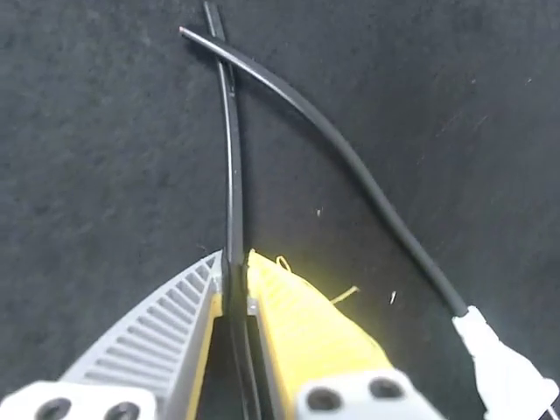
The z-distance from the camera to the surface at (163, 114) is 14 cm.
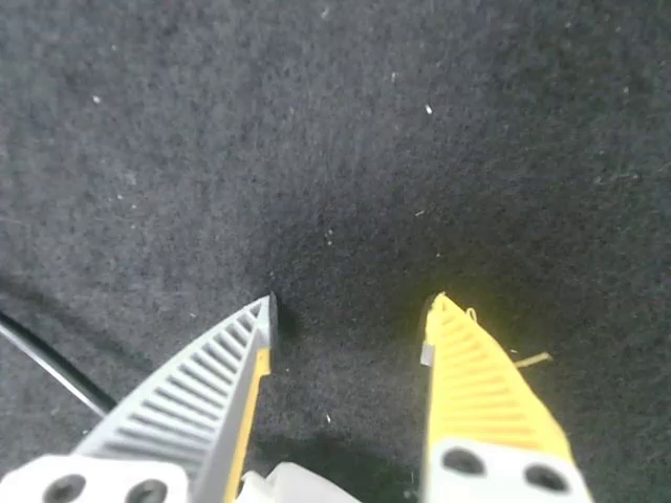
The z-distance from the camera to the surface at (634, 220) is 12 cm.
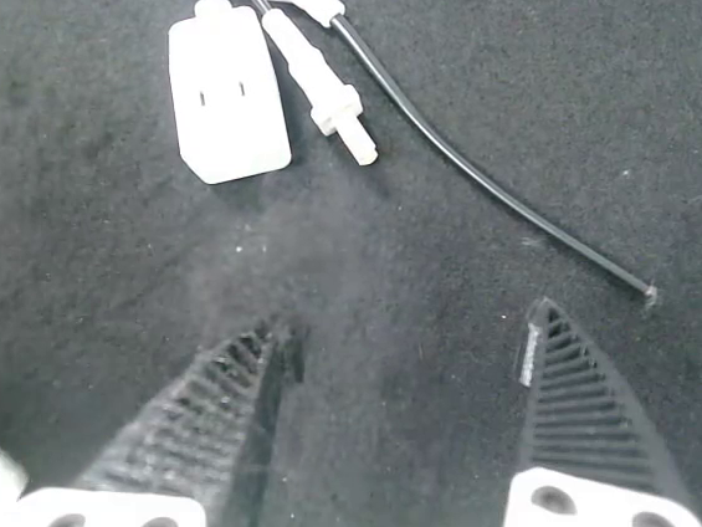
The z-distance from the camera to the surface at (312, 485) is 17 cm.
